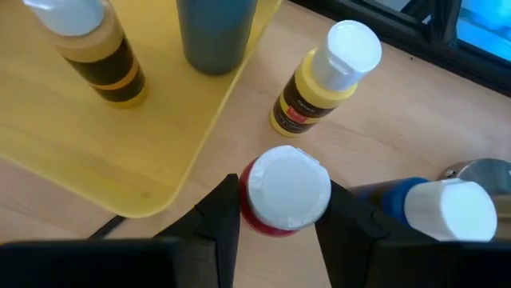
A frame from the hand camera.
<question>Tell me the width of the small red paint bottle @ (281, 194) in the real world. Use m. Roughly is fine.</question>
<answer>Around 0.03 metres across.</answer>
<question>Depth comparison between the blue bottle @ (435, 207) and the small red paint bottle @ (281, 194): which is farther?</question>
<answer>The blue bottle is more distant.</answer>
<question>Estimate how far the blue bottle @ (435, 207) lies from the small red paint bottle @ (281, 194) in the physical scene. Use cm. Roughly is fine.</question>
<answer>I get 7 centimetres.</answer>
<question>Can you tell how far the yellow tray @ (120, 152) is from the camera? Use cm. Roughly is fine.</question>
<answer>Somewhere near 18 centimetres.</answer>
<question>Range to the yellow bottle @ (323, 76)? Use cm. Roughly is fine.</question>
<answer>It's roughly 13 centimetres from the lens.</answer>
